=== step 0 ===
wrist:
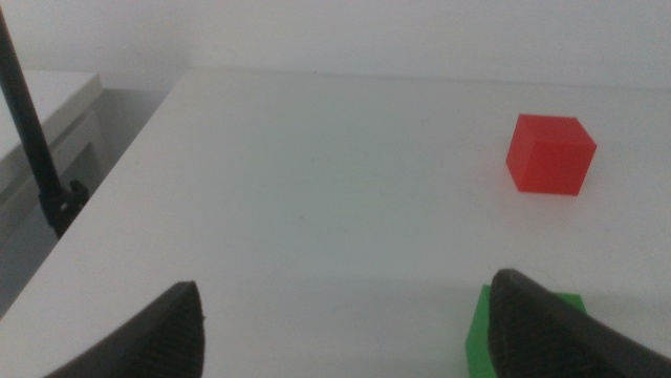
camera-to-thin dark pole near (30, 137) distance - 42.8 centimetres
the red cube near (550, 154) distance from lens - 39.8 centimetres
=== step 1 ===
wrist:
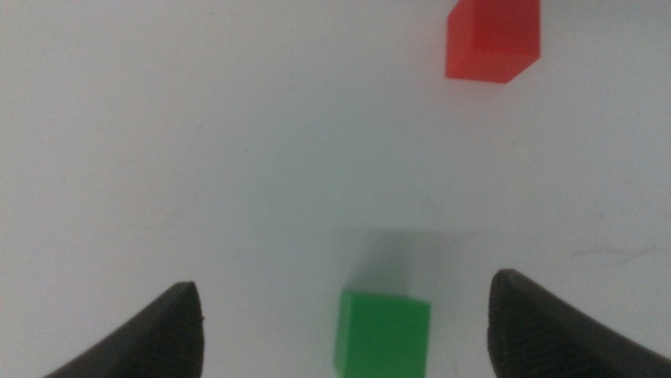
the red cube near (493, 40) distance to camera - 31.7 centimetres
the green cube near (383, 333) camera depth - 29.1 centimetres
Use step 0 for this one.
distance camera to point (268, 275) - 33.1 centimetres
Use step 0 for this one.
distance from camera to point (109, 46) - 62.8 centimetres
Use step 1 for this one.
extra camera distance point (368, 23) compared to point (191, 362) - 26.1 centimetres
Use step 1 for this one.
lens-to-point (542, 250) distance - 35.5 centimetres
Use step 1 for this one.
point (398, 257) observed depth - 34.3 centimetres
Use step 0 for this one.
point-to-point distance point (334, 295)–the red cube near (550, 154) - 22.1 centimetres
